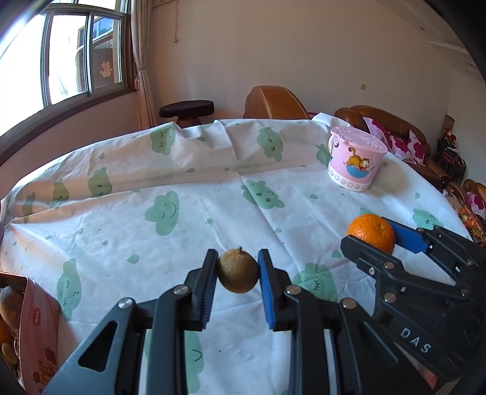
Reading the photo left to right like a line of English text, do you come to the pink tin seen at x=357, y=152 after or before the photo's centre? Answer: after
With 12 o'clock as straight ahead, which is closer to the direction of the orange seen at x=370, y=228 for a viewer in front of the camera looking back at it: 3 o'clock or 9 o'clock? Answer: 9 o'clock
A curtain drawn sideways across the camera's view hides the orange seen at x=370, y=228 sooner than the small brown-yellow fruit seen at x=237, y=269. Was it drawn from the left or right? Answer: right
